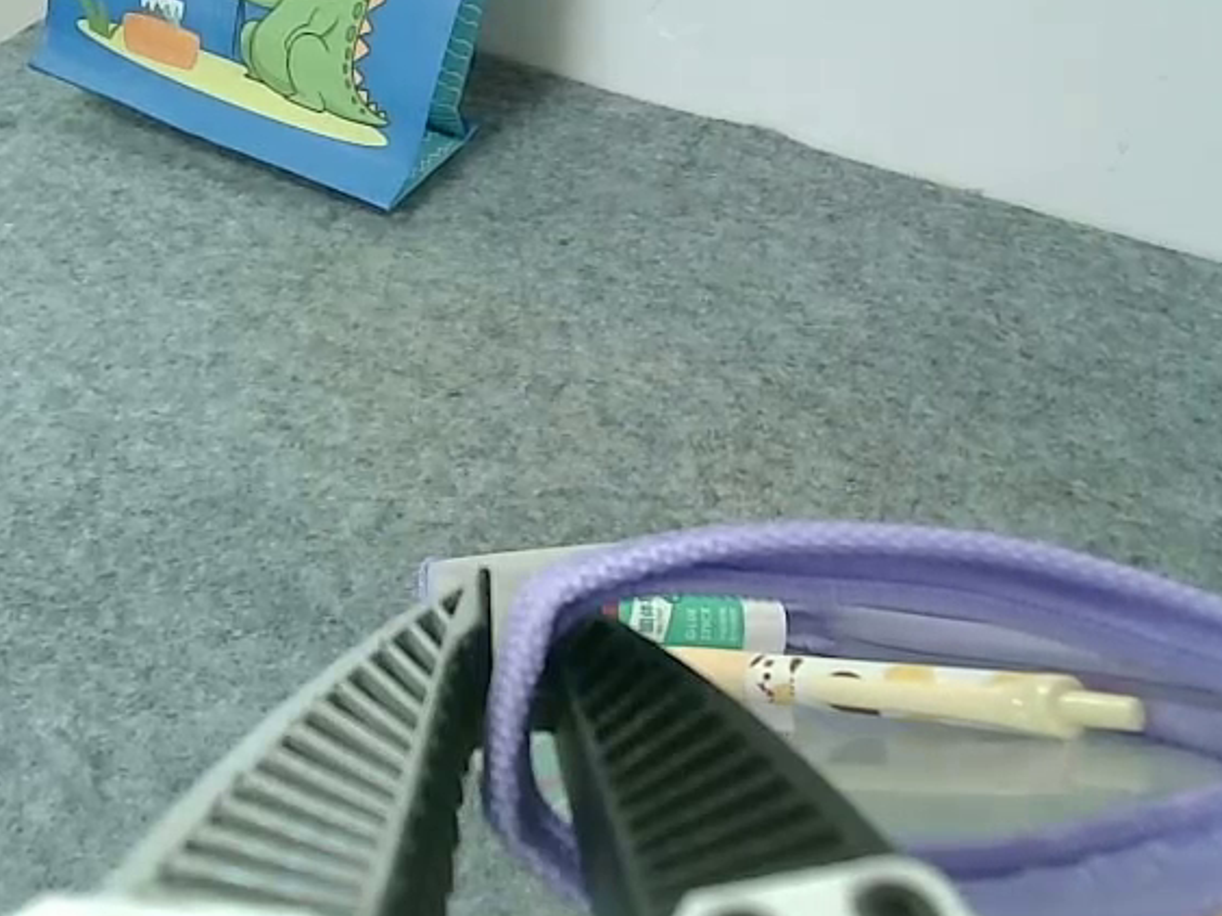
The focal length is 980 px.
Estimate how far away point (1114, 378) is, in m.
0.409
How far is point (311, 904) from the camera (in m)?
0.080
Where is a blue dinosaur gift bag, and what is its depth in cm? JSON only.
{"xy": [309, 44], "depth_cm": 42.7}
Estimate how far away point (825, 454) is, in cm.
37.0
